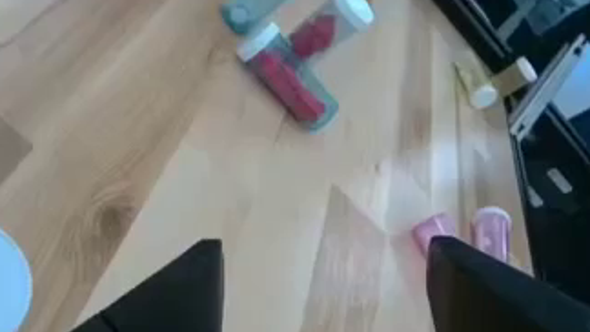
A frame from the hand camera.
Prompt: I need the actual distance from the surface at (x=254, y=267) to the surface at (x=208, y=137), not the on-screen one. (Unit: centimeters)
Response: About 6 centimeters apart.

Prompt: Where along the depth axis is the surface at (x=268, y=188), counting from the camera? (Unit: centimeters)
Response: The camera is 29 centimeters from the surface at (x=268, y=188).

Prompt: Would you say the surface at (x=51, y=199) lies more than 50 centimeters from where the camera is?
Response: No

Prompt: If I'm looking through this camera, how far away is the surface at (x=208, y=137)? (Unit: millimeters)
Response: Close to 274 millimeters.

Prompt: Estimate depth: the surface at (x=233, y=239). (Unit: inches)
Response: Somewhere near 10 inches.

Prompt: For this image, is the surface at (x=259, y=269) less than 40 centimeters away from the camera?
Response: Yes

